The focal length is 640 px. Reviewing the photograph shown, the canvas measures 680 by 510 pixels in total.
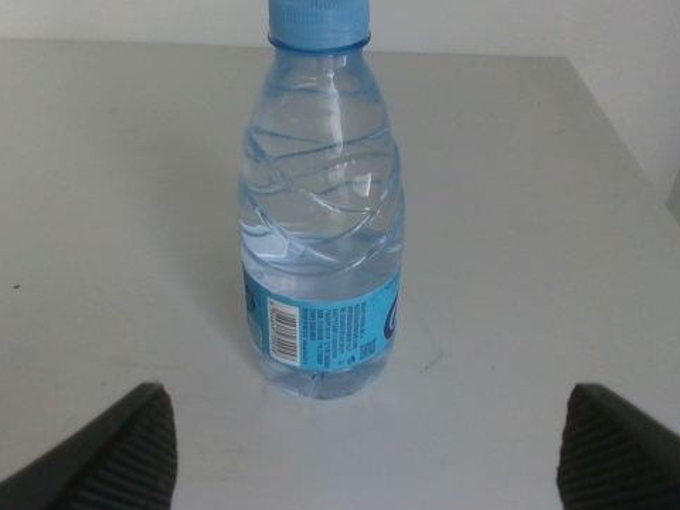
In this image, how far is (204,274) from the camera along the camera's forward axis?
0.348 meters

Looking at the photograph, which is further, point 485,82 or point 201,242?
point 485,82

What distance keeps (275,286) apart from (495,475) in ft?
0.385

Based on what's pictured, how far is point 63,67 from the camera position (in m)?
0.547

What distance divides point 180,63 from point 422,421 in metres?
0.414

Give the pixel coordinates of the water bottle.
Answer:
(322,225)

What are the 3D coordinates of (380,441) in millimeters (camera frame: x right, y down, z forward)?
(17, 78, 270)

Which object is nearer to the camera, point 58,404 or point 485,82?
point 58,404

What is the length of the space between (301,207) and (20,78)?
1.353ft

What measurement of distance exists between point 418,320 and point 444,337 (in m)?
0.016

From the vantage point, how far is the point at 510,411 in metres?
0.285

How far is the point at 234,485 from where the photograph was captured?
0.825 ft

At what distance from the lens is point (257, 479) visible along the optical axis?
0.254m

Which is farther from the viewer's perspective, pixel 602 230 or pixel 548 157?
pixel 548 157

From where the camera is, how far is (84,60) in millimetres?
562

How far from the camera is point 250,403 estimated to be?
0.283 meters

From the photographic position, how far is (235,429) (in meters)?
0.271

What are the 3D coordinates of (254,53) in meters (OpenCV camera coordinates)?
(-0.079, -0.186, 0.590)
